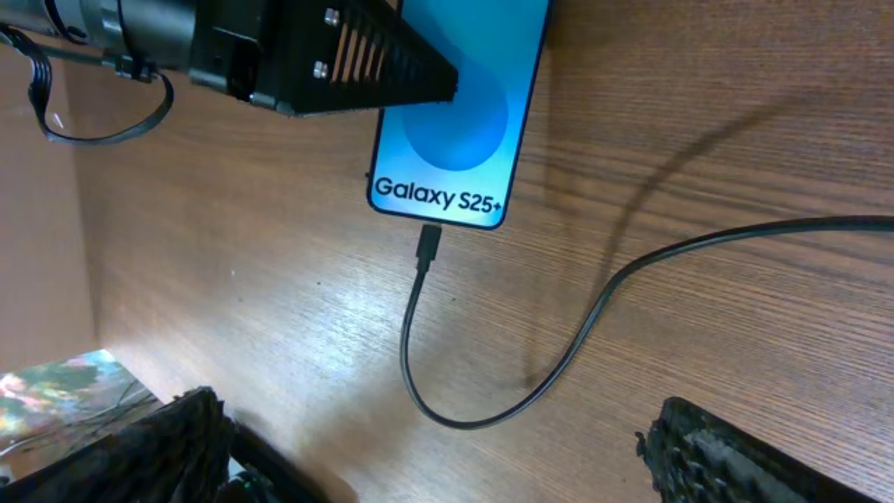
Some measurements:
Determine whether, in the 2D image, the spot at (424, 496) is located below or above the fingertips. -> Below
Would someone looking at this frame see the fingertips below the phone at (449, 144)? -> Yes
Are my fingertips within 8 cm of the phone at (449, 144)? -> No
